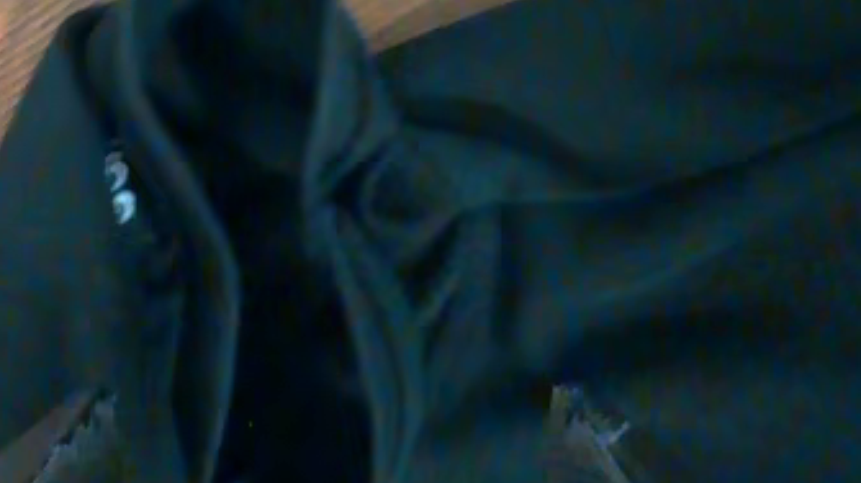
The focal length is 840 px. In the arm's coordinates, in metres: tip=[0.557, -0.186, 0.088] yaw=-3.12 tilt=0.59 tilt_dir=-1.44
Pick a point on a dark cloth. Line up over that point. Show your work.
Dark cloth: pixel (738, 191)
Going straight down, the gripper lands at: (357, 351)
Gap right in the picture ≈ 0.081 m
Gap up in the picture ≈ 0.032 m
Picture right, in the arm's axes = (cos(yaw), sin(yaw)) = (cos(-3.12), sin(-3.12)) = (-1.000, -0.022)
Picture up, in the arm's axes = (-sin(yaw), cos(yaw)) = (0.022, -1.000)
Move = gap right × picture right + gap up × picture up = 0.081 × (-1.000, -0.022) + 0.032 × (0.022, -1.000) = (-0.080, -0.034) m
New position = tip + move = (0.557, -0.186) + (-0.080, -0.034) = (0.477, -0.220) m
Length of the move = √((-0.080)² + (-0.034)²) = 0.087 m
Lined up before moving (within 0.02 m)? 0.087 ≥ 0.02, so no
